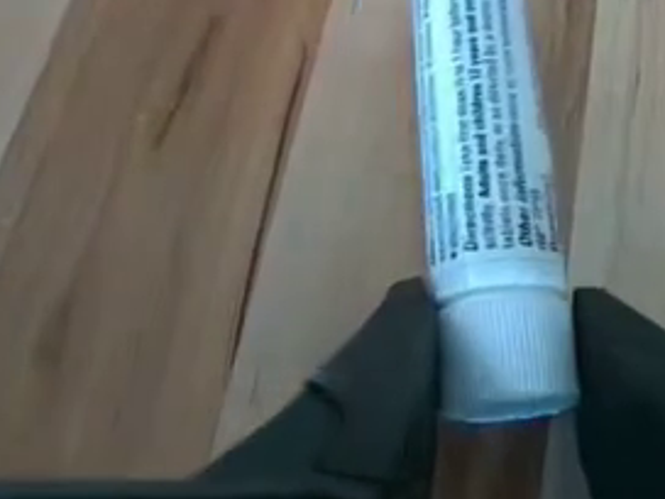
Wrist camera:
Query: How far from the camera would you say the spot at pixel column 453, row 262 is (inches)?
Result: 3.9 in, roughly.
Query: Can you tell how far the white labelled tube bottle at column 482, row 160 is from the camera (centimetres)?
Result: Depth: 10.2 cm.
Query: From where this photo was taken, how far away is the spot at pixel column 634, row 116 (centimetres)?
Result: I'd estimate 11.5 cm.
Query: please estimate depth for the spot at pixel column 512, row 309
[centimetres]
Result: Estimated at 9.5 cm.
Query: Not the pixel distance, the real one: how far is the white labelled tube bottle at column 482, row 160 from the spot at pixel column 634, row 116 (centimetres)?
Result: Estimated: 3.1 cm.
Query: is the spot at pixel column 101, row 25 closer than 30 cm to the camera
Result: yes
